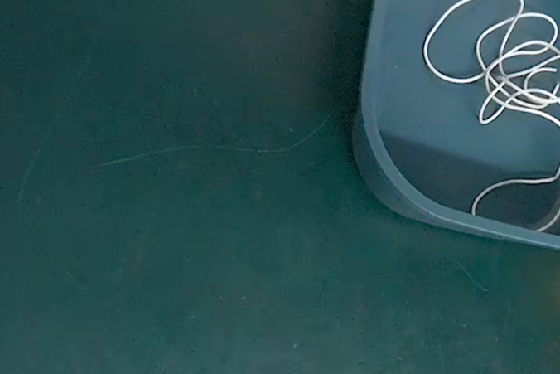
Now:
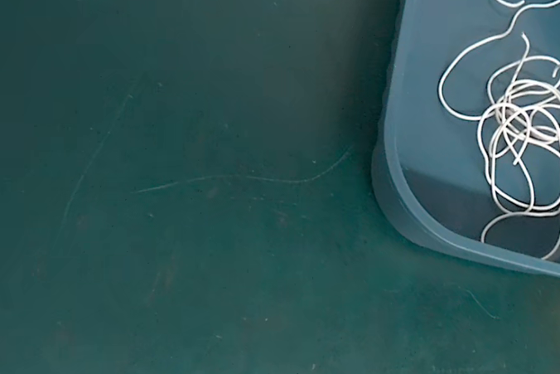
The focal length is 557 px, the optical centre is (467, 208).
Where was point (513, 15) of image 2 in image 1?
out of view
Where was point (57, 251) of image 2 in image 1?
[15, 230]
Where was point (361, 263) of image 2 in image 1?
[344, 236]
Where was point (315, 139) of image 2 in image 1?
[291, 105]
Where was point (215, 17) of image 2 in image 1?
out of view
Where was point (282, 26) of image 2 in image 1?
out of view
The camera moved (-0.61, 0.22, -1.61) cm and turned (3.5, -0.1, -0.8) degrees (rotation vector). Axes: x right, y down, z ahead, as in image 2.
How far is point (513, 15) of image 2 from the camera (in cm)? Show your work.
Match in image 1: out of view, so can't triangulate
Depth ≈ 37.3 cm
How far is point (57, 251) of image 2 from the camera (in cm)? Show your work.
Match in image 1: (15, 230)
Lens distortion: small
Without the rotation = (15, 230) rotated by (-3.5, 0.1, 0.8) degrees = (14, 258)
Shift in x = 14 − 57 = -43 px
Pixels from centre = 14 − 467 = -453 px
Depth = (focal length × move right − pixels from centre × move ahead) / shift = (557 × (-0.61) − (-453) × (-1.61)) / (-43) = (-339.77 − 729.33) / (-43) = -1069.1 / (-43) = 24.9 cm
